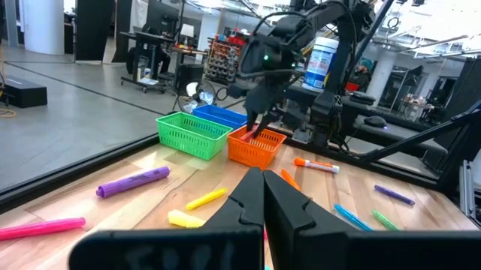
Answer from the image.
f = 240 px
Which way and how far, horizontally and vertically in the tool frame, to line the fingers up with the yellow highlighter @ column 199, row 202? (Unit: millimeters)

Move 65 millimeters left and 127 millimeters down.

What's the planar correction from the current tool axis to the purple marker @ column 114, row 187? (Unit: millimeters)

Shift 164 millimeters left and 101 millimeters down.

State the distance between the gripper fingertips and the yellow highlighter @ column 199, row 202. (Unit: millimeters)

Estimated at 217 millimeters.

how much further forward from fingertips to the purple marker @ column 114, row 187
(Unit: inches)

6.1 inches more.

